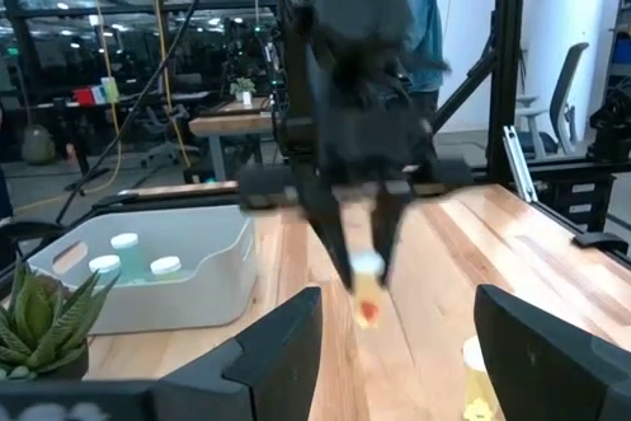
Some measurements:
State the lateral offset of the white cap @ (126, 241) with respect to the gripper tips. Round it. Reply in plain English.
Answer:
Best guess: 28 cm left.
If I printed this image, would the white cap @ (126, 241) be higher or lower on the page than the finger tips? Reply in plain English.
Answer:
The white cap @ (126, 241) is higher in the image.
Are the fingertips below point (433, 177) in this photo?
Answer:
Yes.
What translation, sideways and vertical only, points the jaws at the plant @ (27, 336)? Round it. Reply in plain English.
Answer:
24 cm left and 10 cm down in the gripper frame.
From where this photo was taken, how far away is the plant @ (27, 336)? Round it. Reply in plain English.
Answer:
Its depth is about 27 cm.
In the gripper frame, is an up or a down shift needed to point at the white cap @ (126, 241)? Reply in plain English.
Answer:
In the gripper's own frame, the vertical direction toward the white cap @ (126, 241) is down.
